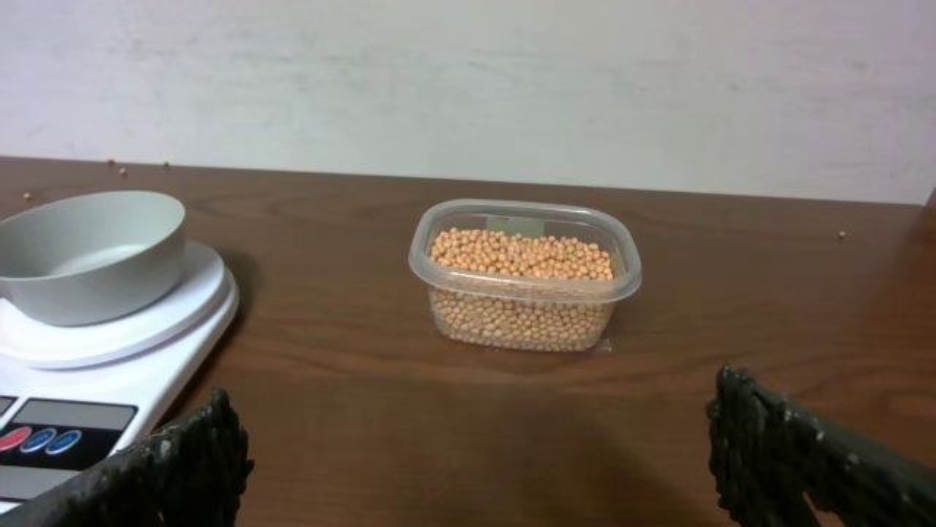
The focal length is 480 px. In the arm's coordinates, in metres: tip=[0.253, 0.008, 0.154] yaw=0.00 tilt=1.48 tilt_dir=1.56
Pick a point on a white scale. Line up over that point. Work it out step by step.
White scale: at (92, 378)
Going straight down, the gripper lands: below the image
Offset right in the image ≈ -0.218 m
Offset up in the image ≈ 0.144 m
Image right, in the arm's axes = (cos(yaw), sin(yaw)) = (cos(0.00), sin(0.00)) = (1.000, 0.000)
Image up, in the arm's axes = (-sin(yaw), cos(yaw)) = (0.000, 1.000)
Move = offset right × image right + offset up × image up = -0.218 × (1.000, 0.000) + 0.144 × (0.000, 1.000) = (-0.218, 0.144) m
Target = tip + move = (0.253, 0.008) + (-0.218, 0.144) = (0.035, 0.152) m
Length of the move = √((-0.218)² + 0.144²) = 0.261 m
Already lined up (within 0.02 m)? 0.261 ≥ 0.02, so no
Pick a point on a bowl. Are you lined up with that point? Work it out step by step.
Bowl: at (92, 248)
Going straight down, the gripper lands: below the image
Offset right in the image ≈ -0.277 m
Offset up in the image ≈ 0.246 m
Image right, in the arm's axes = (cos(yaw), sin(yaw)) = (cos(0.00), sin(0.00)) = (1.000, 0.000)
Image up, in the arm's axes = (-sin(yaw), cos(yaw)) = (0.000, 1.000)
Move = offset right × image right + offset up × image up = -0.277 × (1.000, 0.000) + 0.246 × (0.000, 1.000) = (-0.277, 0.246) m
Target = tip + move = (0.253, 0.008) + (-0.277, 0.246) = (-0.024, 0.254) m
Length of the move = √((-0.277)² + 0.246²) = 0.370 m
Lined up (within 0.02 m)? 0.370 ≥ 0.02, so no
